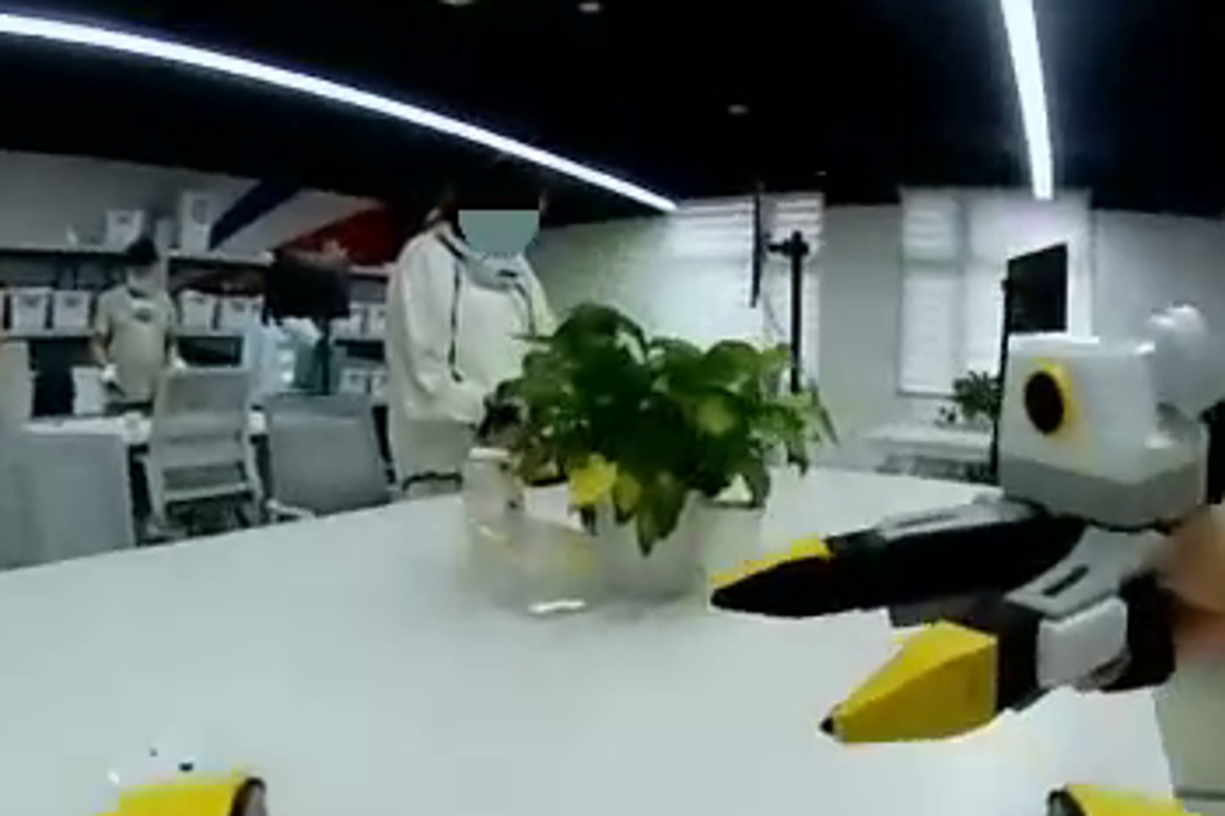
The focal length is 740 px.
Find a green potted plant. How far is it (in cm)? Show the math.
Location: (645, 439)
Endpoints: (541, 343), (769, 487)
Apparent size = √((769 - 541)² + (487 - 343)²) = 270 px
Actual size ≈ 30.7 cm
Distance from the camera = focal length · actual size / apparent size = 740 · 30.7 / 270 = 84.1 cm
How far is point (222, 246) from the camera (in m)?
4.94
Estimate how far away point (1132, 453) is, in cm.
21.4
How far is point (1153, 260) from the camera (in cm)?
434.5
